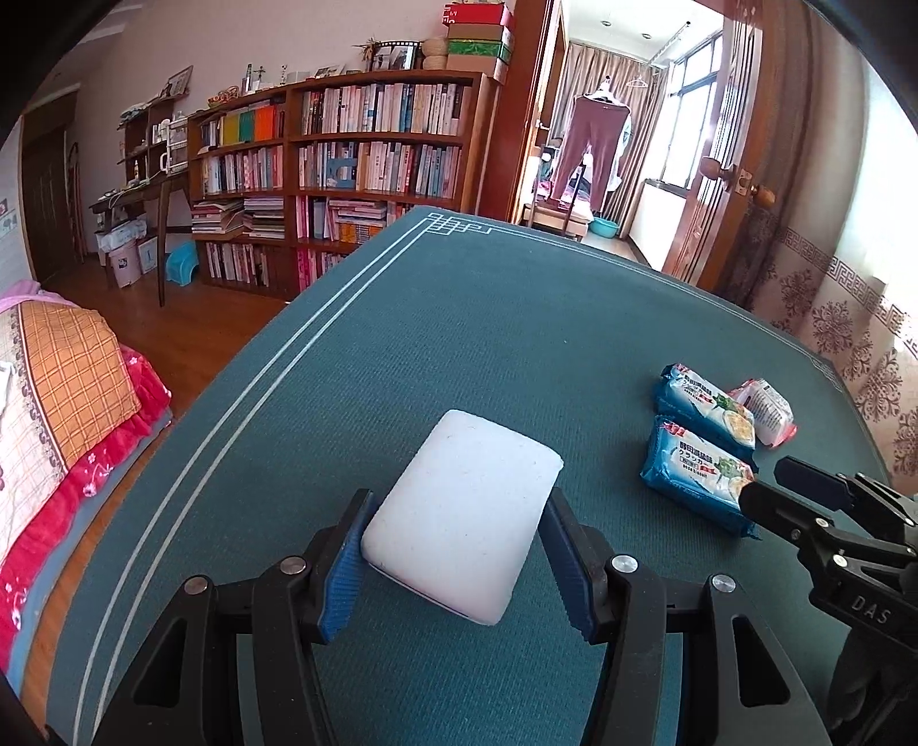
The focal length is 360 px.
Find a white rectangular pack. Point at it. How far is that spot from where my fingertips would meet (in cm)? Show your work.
Where the fingertips would meet: pixel (461, 496), depth ≈ 13.1 cm
White rectangular pack: pixel (464, 511), depth ≈ 9.9 cm
Forward = object depth - fingertip depth = 9.9 - 13.1 = -3.2 cm
Right of the fingertips ≈ 0.1 cm
Down from the fingertips ≈ -0.4 cm
Straight-line distance = sqrt(forward^2 + right^2 + down^2) = sqrt((-3.2)^2 + 0.1^2 + (-0.4)^2) = 3.2 cm
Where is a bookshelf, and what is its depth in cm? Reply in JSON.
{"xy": [356, 161], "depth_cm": 113.0}
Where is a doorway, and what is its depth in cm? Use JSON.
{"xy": [596, 150], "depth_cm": 192.9}
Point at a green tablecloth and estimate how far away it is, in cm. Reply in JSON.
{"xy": [487, 322], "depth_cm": 25.7}
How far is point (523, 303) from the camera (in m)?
0.285
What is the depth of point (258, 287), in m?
1.630
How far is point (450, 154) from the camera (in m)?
1.048
